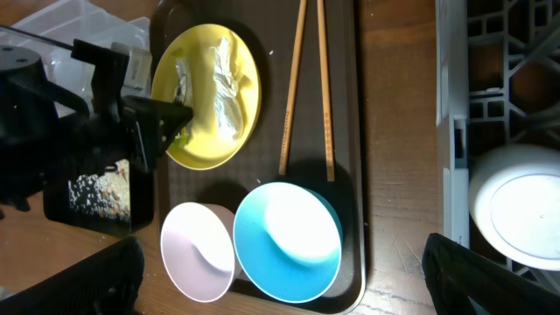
For the TCP to aim directly at the small white cup, the required in-plane correction is 105 millimeters left and 223 millimeters down.
The forward distance from the fingertips along the gripper's axis to the round pale-yellow plate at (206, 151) is 278 millimeters.
Relative to the gripper, the round pale-yellow plate is on the left.
The remaining forward travel before the fingers are even with the small white cup is 218 millimeters.
